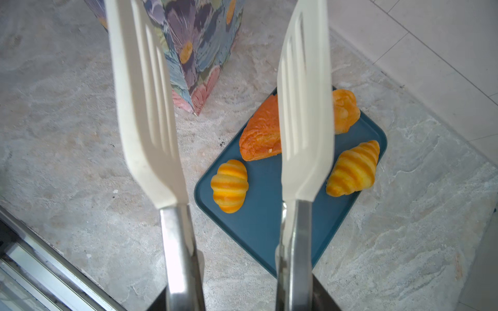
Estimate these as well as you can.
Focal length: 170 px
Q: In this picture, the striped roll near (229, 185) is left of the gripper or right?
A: left
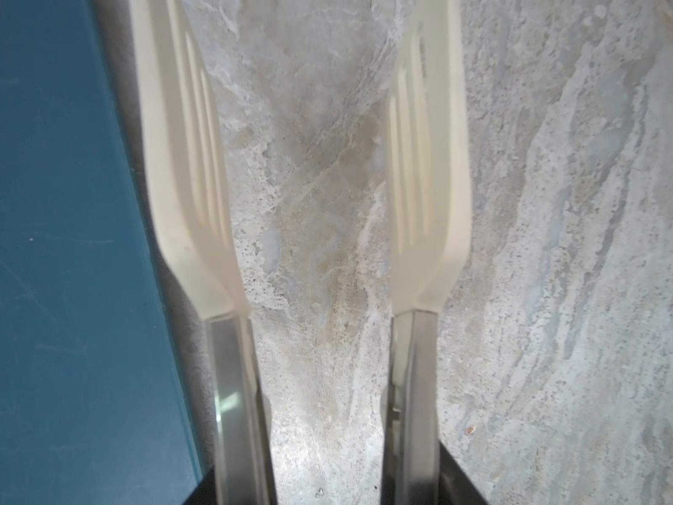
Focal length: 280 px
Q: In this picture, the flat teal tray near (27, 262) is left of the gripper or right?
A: left
